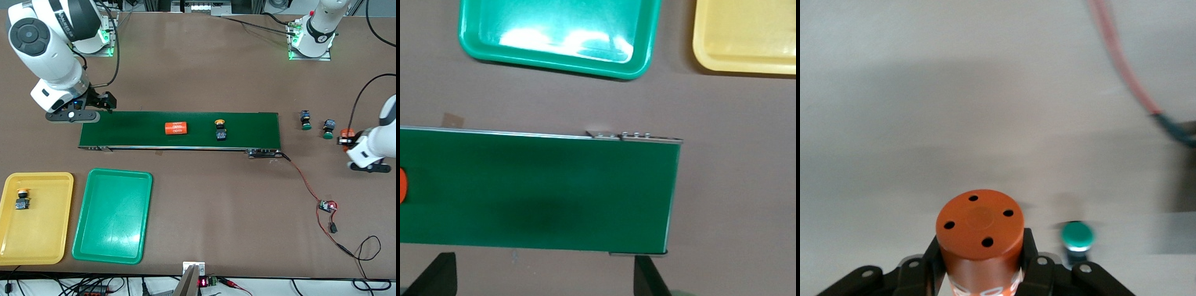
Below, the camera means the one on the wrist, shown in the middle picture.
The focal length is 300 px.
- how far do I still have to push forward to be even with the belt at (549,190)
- Roughly 0.216 m.
